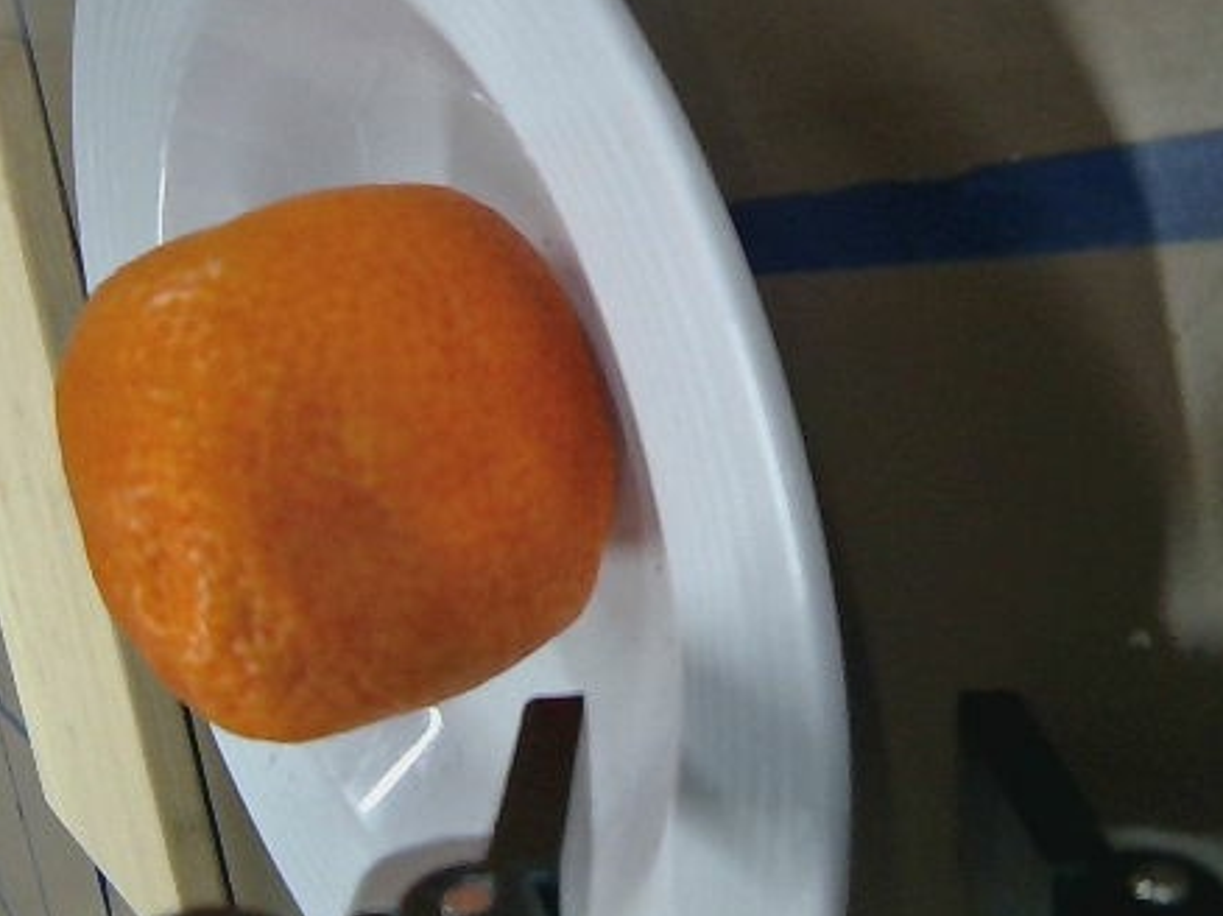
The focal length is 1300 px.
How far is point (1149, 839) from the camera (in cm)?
13.6
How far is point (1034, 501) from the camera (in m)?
0.137
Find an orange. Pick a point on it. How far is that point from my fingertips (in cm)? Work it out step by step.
Where the fingertips would meet: pixel (768, 769), depth ≈ 16.0 cm
Orange: pixel (342, 439), depth ≈ 14.7 cm
Forward = object depth − fingertip depth = 14.7 − 16.0 = -1.3 cm
Right of the fingertips ≈ -4.9 cm
Down from the fingertips ≈ -4.2 cm
Straight-line distance = √(forward² + right² + down²) = √((-1.3)² + (-4.9)² + (-4.2)²) = 6.6 cm
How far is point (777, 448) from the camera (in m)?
0.115
